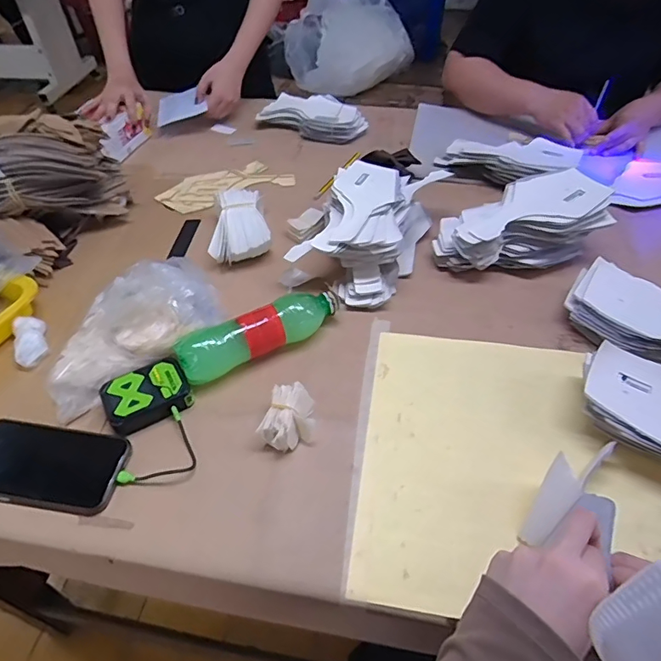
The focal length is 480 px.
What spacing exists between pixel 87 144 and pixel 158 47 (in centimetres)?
45.2

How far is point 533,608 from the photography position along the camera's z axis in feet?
0.946

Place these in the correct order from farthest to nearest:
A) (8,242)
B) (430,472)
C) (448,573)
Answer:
(8,242) → (430,472) → (448,573)

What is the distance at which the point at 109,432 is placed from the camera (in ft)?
1.700

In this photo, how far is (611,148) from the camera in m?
0.907

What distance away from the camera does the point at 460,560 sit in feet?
1.441

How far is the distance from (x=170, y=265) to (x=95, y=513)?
1.006 feet

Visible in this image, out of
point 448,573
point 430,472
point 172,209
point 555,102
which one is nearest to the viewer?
point 448,573

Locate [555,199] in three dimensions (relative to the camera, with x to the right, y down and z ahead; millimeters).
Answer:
(303, -177, 653)

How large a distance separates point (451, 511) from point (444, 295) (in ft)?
0.982

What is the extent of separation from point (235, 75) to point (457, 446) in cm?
85.4

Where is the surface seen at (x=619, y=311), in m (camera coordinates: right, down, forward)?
(0.345, -0.023, 0.579)

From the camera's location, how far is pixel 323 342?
62.0 cm

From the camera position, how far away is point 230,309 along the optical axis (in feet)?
2.093

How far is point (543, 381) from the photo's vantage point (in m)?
0.569

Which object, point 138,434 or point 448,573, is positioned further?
point 138,434

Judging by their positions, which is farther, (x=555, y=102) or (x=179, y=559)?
(x=555, y=102)

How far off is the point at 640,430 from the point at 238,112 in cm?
93.9

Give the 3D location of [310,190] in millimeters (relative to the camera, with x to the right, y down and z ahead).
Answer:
(-35, -246, 854)

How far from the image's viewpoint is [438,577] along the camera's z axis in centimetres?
43.0

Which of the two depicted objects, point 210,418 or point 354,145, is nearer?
point 210,418

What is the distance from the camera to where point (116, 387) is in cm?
53.7

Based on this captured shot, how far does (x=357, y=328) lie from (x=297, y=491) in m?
0.237
